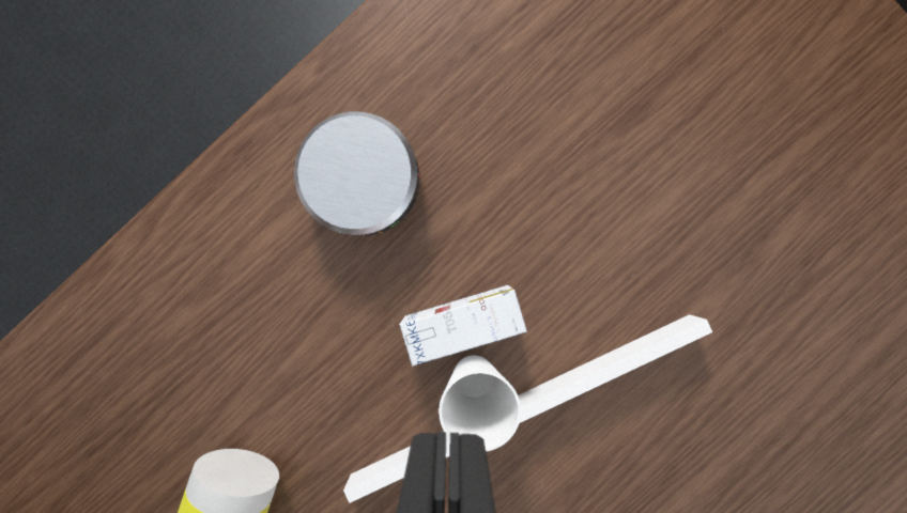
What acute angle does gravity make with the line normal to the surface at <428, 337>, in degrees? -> 0°.
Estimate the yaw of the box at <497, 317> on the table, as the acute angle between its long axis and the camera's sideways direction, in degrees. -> 17°.
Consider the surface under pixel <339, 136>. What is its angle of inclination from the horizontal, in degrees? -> 0°.
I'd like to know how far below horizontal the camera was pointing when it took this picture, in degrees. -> 89°.
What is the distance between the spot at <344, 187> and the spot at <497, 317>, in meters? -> 0.137 m.
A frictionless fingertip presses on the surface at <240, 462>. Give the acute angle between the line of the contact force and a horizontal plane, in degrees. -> 0°.
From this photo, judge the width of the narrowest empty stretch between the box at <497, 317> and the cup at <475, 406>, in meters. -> 0.009 m.
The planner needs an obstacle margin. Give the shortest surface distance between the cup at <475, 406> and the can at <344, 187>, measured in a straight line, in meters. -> 0.108 m.
